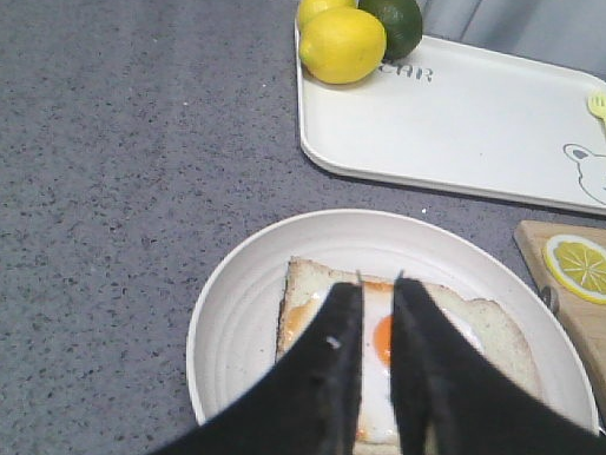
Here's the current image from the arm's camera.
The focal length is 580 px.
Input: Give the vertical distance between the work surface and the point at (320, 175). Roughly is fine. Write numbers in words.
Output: Zero centimetres
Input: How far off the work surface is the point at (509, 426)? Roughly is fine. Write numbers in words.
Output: Nineteen centimetres
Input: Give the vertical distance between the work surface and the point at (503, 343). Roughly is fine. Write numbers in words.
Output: Two centimetres
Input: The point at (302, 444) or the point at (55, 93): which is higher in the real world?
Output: The point at (302, 444)
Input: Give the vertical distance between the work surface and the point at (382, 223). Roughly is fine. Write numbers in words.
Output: Two centimetres
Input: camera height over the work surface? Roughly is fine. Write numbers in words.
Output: Twenty-five centimetres
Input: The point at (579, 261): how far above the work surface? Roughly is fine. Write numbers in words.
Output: Two centimetres
